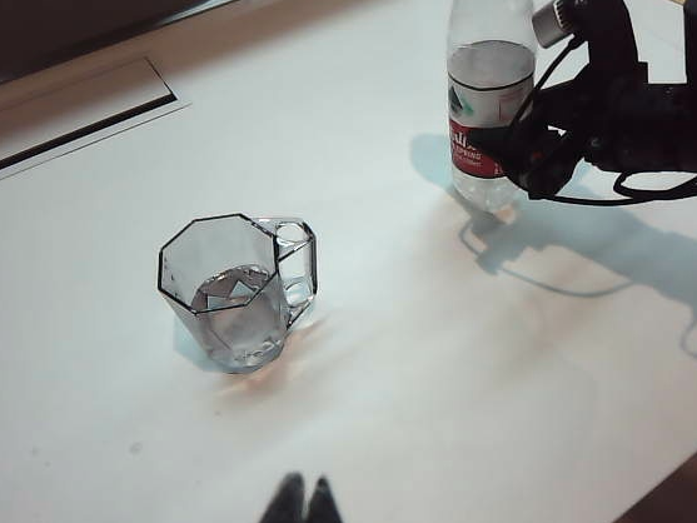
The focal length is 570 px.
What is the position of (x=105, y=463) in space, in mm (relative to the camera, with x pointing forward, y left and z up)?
(407, 172, -143)

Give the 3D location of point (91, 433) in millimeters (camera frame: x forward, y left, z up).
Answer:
(420, 187, -126)

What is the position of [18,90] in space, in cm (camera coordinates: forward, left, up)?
(66.4, 37.6, 19.5)

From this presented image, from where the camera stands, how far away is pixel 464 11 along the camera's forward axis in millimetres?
399

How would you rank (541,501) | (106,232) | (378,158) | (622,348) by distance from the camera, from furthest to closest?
(378,158), (106,232), (622,348), (541,501)

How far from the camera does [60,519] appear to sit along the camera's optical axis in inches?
15.19

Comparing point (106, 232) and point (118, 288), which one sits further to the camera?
point (106, 232)

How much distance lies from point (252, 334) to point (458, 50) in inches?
9.93

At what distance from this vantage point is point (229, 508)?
15.13 inches

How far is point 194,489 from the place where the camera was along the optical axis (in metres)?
0.393

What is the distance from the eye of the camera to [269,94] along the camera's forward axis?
64.3 cm

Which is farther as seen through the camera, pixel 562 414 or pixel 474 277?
pixel 474 277

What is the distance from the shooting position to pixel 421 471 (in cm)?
39.2

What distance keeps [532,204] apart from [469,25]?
0.632ft

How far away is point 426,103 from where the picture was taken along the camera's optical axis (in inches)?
24.53

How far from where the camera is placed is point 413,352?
44.6 cm

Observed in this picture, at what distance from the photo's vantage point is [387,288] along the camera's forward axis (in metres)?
0.483

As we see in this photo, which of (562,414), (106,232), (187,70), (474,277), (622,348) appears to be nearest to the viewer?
(562,414)

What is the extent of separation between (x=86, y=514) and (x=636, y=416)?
0.390 meters

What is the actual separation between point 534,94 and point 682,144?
0.357ft

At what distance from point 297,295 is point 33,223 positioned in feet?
0.896

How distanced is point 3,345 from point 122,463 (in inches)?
6.03

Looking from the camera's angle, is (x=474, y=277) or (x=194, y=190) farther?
(x=194, y=190)
